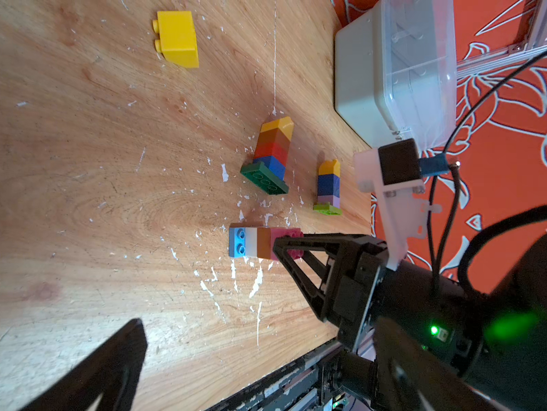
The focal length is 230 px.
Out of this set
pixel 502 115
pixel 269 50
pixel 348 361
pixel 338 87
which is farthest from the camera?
pixel 502 115

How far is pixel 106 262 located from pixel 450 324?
25.4cm

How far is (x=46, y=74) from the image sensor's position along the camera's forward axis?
13.6cm

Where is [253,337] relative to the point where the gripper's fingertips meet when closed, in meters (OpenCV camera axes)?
(-0.020, 0.108, 0.196)

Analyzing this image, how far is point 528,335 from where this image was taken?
149 mm

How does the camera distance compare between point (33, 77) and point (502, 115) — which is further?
point (502, 115)

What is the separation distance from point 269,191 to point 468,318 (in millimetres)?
223

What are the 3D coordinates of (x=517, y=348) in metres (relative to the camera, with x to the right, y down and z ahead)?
(0.149, 0.082, 0.154)

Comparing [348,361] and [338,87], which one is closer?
[348,361]

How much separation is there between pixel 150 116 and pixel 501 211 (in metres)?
0.854

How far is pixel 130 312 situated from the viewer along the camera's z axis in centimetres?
17.6

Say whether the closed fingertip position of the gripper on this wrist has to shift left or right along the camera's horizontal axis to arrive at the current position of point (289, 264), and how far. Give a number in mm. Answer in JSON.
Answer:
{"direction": "right", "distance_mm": 23}

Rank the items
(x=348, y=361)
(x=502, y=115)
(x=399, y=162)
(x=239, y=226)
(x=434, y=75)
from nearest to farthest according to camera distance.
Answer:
1. (x=399, y=162)
2. (x=239, y=226)
3. (x=434, y=75)
4. (x=348, y=361)
5. (x=502, y=115)

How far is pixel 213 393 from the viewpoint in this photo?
24.0 centimetres

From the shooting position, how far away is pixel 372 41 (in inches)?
18.71

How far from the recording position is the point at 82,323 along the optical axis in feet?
0.496

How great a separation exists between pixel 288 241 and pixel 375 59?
1.385ft

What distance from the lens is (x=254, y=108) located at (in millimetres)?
305

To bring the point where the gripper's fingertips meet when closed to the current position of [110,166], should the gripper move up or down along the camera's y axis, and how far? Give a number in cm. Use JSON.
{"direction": "up", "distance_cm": 7.6}

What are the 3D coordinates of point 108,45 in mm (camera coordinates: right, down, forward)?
(-128, -116, 166)

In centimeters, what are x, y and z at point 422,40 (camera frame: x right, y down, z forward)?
(27.7, -28.9, 44.3)

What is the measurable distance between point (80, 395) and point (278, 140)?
272 mm

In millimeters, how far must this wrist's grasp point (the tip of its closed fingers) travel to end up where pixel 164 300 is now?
140

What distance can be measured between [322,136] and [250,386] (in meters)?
0.412

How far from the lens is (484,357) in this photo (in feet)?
0.554

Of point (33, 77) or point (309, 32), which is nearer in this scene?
point (33, 77)

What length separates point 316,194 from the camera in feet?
1.457
